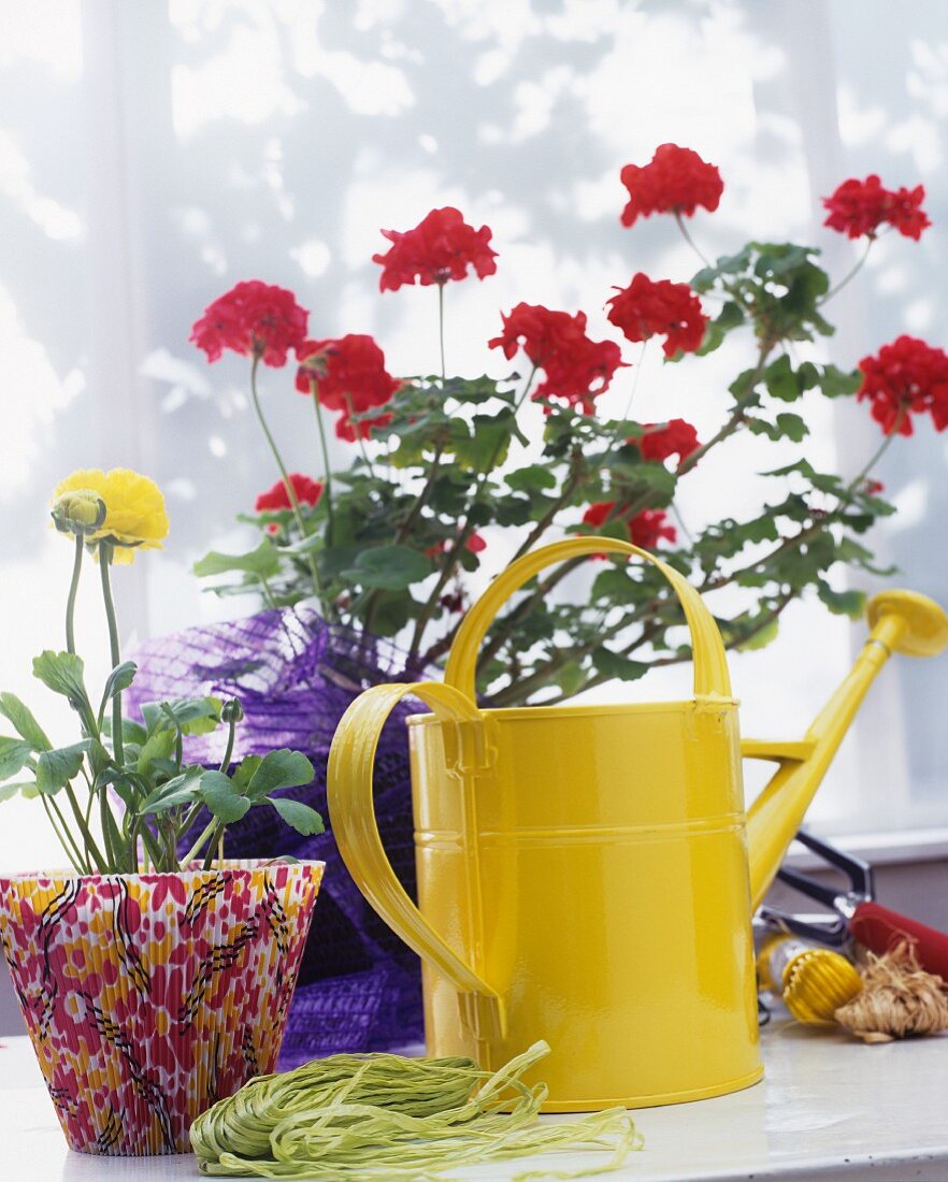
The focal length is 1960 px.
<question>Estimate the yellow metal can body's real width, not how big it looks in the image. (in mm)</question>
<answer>196 millimetres</answer>
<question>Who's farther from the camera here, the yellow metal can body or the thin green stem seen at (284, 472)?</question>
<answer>The thin green stem</answer>
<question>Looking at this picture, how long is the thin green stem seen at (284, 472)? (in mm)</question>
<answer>166 millimetres</answer>
